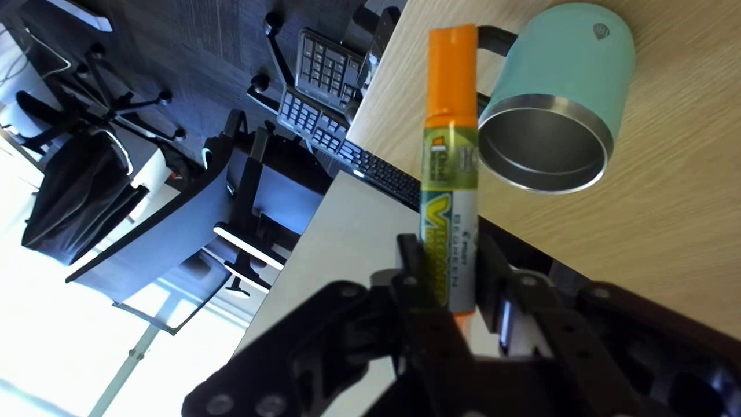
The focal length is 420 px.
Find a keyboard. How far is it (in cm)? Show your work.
Pixel: (327, 64)
Edges: (299, 57), (358, 88)
Apparent span = √((358 - 299)² + (88 - 57)²) = 67 px
Real span ≈ 11.2 cm
Distance from the camera = focal length · real span / apparent span = 420 · 11.2 / 67 = 70.2 cm
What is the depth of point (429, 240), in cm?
15.5
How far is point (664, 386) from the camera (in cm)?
10.4
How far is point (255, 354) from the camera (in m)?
0.094
